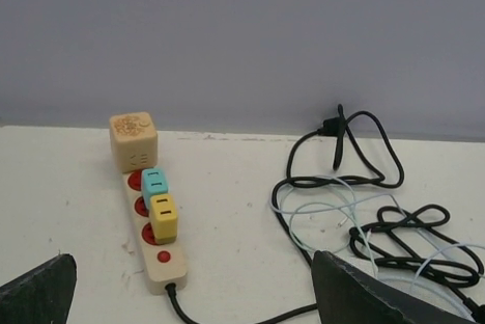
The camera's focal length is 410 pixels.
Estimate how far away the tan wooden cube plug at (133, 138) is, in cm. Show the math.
True size ≈ 7.6 cm
Opposite edges: (131, 113), (137, 170)
Size in the image = √((137 − 131)² + (170 − 113)²) = 57 px
Depth = focal length × true size ÷ size in the image = 410 × 7.6 ÷ 57 = 54.7 cm
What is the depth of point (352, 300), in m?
0.109
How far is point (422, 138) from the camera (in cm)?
75.4
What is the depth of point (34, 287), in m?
0.113
